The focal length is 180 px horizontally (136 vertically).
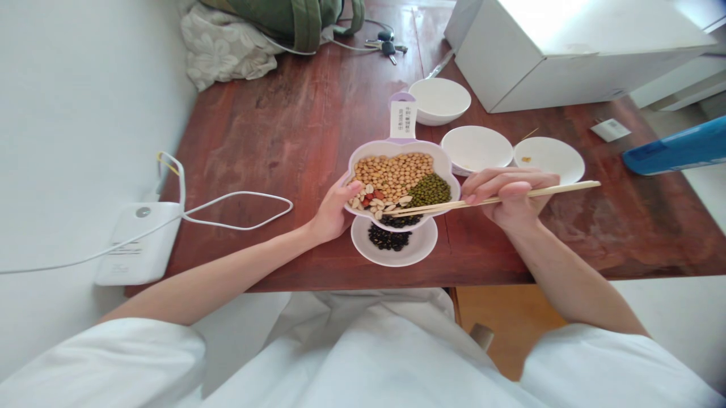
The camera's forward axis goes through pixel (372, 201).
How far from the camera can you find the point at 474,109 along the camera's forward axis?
1.292 ft

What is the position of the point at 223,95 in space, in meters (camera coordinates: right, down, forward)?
(-0.305, -0.286, 0.367)

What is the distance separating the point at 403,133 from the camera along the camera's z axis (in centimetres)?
20.0

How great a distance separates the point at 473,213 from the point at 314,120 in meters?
0.386

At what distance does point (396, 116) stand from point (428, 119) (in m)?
0.169

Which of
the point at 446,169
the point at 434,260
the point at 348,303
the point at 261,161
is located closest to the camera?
the point at 446,169

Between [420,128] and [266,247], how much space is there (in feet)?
1.292

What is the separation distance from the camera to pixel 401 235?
0.290m

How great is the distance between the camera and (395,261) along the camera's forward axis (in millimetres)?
248

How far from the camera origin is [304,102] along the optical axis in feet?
1.230

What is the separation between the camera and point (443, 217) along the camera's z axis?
0.315 metres

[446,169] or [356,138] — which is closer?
[446,169]

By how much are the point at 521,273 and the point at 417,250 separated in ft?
0.636

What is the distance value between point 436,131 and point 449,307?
0.529 metres

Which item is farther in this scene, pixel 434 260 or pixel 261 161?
pixel 261 161

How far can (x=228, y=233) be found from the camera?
0.947ft

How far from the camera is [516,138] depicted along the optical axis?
37.5 centimetres

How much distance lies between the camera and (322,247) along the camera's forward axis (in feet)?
0.948

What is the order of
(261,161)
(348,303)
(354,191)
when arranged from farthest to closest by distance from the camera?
(348,303), (261,161), (354,191)

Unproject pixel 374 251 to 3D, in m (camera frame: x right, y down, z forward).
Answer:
(0.004, 0.098, 0.262)

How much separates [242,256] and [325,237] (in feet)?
0.359

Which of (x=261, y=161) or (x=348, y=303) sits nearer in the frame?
(x=261, y=161)

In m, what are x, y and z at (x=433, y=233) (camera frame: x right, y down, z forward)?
(0.085, 0.061, 0.249)
